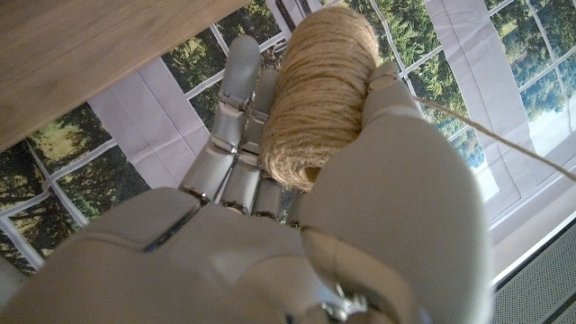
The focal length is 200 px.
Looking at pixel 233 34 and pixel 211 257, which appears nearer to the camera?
pixel 211 257

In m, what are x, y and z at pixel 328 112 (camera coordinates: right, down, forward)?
(0.017, -0.024, 0.092)

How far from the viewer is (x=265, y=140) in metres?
0.105

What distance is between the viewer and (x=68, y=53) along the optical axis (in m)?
0.265

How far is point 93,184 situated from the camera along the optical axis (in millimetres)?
386

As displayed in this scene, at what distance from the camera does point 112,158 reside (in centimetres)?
39.0

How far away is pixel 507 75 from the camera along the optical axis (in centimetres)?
52.0

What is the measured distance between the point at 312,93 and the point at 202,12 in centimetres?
37.2

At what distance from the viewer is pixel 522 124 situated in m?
0.544

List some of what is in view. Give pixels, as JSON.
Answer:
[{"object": "thin thread", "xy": [503, 140]}]

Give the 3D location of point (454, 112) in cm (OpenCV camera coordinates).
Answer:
(40.9, -13.0, 50.3)

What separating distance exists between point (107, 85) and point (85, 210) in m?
0.224

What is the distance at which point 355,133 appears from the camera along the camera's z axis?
0.301 feet

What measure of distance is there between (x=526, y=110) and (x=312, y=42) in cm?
76.4

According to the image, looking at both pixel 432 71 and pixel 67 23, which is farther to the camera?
pixel 432 71

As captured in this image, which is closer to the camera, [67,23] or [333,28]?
[333,28]

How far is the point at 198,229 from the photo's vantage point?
63 mm

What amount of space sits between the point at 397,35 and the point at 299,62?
493 mm
